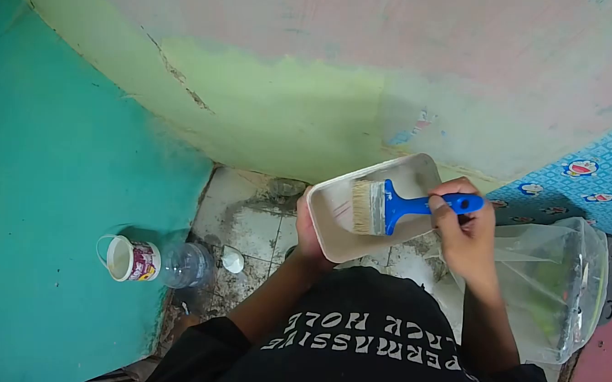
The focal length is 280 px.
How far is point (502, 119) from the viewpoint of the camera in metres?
0.455

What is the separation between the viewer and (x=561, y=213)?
29.83 inches

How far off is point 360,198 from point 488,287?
21.6 centimetres

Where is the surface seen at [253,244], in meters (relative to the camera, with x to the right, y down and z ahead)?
(-0.292, 0.291, 1.518)

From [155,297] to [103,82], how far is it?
117.0cm

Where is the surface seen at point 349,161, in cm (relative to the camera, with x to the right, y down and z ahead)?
(16.1, -11.1, 103.3)

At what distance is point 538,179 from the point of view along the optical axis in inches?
24.18

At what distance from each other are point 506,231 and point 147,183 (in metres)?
1.391

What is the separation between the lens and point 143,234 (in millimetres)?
1279

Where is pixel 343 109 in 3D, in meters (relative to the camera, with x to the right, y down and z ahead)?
(0.090, -0.201, 0.662)

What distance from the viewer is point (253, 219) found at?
154.6 cm

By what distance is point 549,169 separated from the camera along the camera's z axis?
1.770ft

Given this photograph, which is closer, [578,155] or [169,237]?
[578,155]

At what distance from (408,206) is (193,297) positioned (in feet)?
5.001

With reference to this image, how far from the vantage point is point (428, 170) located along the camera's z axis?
37.6 centimetres

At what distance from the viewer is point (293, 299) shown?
41.6cm

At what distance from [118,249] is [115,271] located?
0.394 feet

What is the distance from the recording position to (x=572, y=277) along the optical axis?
0.421 m

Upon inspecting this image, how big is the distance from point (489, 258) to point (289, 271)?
0.284 m
